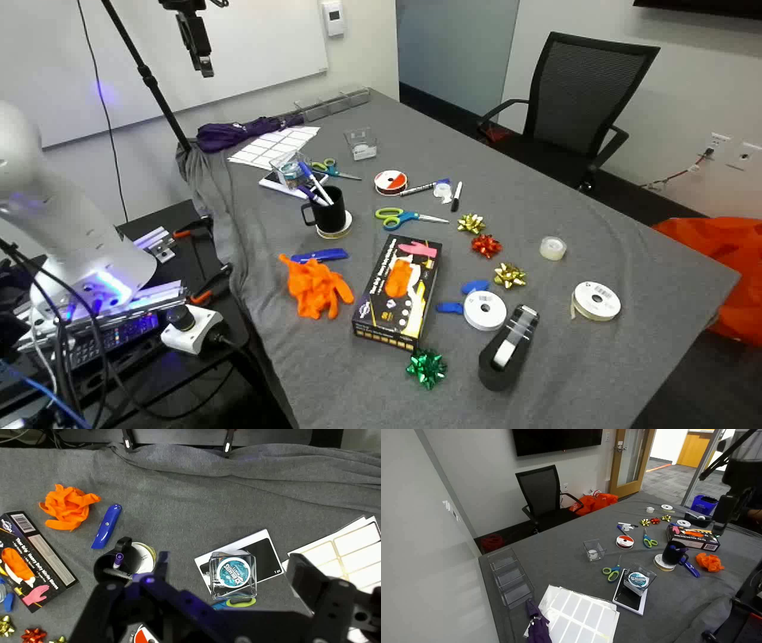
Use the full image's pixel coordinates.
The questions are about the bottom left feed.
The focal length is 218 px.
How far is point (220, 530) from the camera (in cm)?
56.4
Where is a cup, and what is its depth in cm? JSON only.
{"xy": [101, 563], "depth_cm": 48.2}
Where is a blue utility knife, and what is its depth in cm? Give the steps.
Position in the image: (107, 526)
Edges: (97, 549), (116, 504)
Size in the image = sqrt((116 - 97)^2 + (549 - 504)^2) = 49 px
Actual size ≈ 13.4 cm
Distance from the camera = focal length * actual size / size in the image = 218 * 13.4 / 49 = 59.6 cm
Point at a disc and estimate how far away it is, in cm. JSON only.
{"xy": [145, 558], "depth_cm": 56.1}
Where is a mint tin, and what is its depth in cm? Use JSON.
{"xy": [233, 573], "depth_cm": 50.1}
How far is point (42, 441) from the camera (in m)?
0.59
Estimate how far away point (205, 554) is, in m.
0.57
